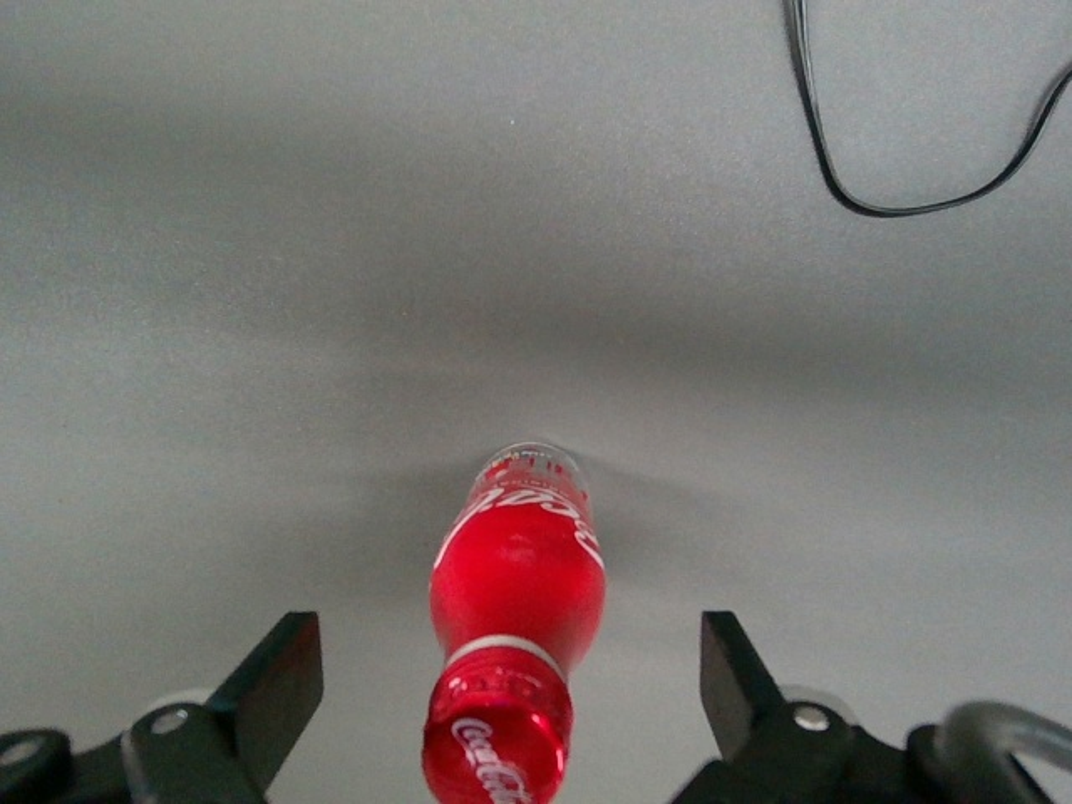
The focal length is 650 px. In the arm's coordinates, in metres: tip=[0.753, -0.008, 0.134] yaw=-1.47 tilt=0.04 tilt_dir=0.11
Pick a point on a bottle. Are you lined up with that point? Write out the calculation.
Bottle: at (515, 593)
Spot straight below the gripper: (503, 624)
Gap right in the picture ≈ 0.003 m
Gap up in the picture ≈ 0.007 m
Picture right, in the arm's axes = (cos(yaw), sin(yaw)) = (cos(-1.47), sin(-1.47)) = (0.101, -0.995)
Picture up, in the arm's axes = (-sin(yaw), cos(yaw)) = (0.995, 0.101)
Move = gap right × picture right + gap up × picture up = 0.003 × (0.101, -0.995) + 0.007 × (0.995, 0.101) = (0.007, -0.002) m
Target = tip + move = (0.753, -0.008) + (0.007, -0.002) = (0.760, -0.010) m
Length of the move = √(0.007² + (-0.002)²) = 0.007 m
Lined up (within 0.02 m)? 0.007 < 0.02, so yes
